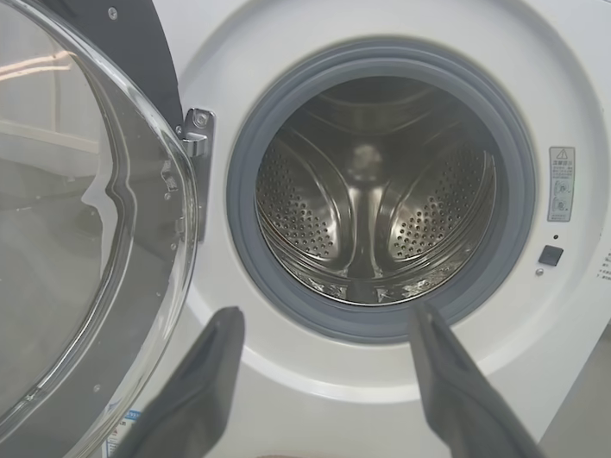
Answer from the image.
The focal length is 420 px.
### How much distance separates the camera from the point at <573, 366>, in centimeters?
Roughly 48.9 centimeters.

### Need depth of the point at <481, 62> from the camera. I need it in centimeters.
41.3 centimeters from the camera.

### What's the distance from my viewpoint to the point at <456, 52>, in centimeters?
I'd say 41.4 centimeters.

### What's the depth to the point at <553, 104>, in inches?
The camera is 16.4 inches from the point at <553, 104>.

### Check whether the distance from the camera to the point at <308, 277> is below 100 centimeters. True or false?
true

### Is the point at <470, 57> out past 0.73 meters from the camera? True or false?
false

